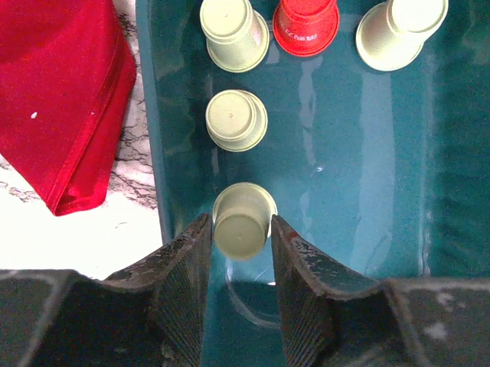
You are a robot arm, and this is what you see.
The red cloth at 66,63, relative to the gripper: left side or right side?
left
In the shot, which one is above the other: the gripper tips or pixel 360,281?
the gripper tips
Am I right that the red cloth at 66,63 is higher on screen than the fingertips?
yes
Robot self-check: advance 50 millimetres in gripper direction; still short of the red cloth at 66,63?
yes
